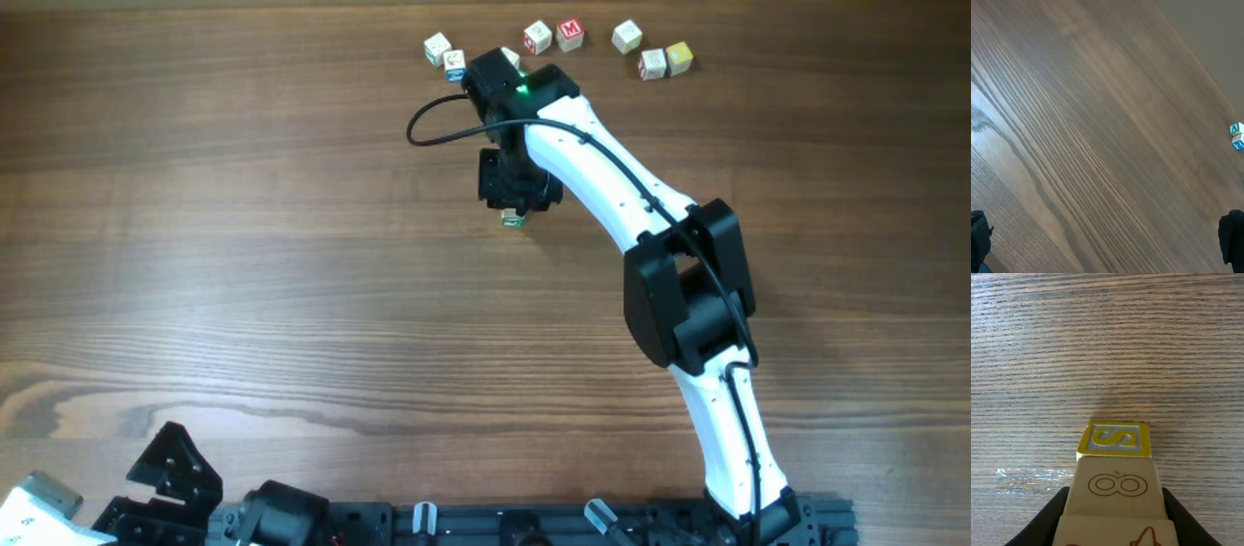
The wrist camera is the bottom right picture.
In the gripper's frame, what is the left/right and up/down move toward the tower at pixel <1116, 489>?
right 0.1 centimetres / up 1.5 centimetres
